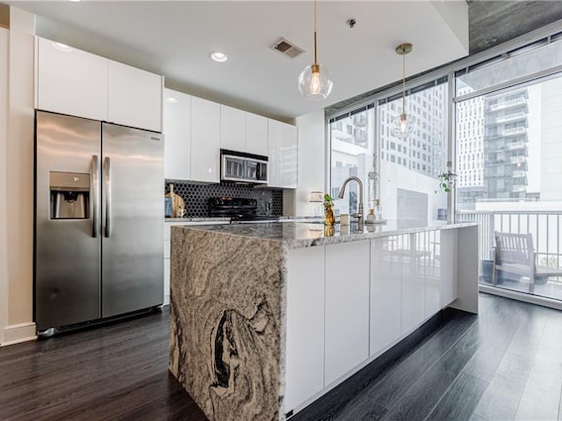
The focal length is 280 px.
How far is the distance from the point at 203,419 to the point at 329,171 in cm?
487

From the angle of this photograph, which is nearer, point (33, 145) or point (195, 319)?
point (195, 319)

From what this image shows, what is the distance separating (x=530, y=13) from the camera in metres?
2.90

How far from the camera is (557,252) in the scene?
308 centimetres

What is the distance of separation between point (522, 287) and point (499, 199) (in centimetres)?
111

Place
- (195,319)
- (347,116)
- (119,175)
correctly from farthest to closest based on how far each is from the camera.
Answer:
(347,116) → (119,175) → (195,319)

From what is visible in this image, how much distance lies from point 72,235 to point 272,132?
306 cm

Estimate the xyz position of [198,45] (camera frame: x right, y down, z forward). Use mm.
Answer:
(-804, -1632, 2787)

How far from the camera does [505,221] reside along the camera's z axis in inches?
137

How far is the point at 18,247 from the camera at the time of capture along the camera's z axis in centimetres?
238

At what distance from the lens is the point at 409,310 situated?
2.09 meters

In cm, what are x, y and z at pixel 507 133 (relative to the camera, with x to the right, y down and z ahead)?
(290, -99, 345)

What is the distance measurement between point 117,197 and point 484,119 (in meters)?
4.53

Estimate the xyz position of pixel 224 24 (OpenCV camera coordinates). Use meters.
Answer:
(-0.49, -1.62, 2.45)

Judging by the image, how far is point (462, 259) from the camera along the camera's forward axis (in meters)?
2.92

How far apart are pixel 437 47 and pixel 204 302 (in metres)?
3.07

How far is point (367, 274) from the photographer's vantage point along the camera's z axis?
170 centimetres

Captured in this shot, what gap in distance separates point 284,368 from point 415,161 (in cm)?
424

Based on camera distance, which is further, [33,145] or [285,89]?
[285,89]

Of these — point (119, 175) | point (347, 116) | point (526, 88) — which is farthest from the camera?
point (347, 116)

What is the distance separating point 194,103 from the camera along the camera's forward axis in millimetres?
3667

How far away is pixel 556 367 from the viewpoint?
1819 mm

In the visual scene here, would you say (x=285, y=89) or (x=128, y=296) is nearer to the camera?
(x=128, y=296)
